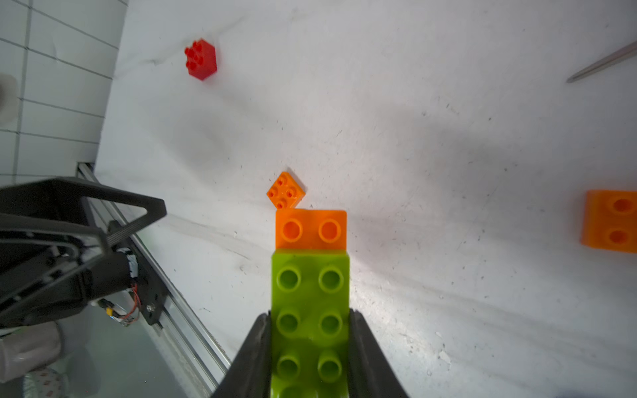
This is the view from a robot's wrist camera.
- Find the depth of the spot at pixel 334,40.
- 21.3cm.
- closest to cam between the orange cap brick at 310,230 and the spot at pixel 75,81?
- The orange cap brick at 310,230.
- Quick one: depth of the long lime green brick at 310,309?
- 8.4cm.
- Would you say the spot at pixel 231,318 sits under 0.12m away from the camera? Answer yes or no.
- No.
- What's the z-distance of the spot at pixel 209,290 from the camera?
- 29.7cm.
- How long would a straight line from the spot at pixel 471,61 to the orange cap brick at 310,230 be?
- 17.3cm.
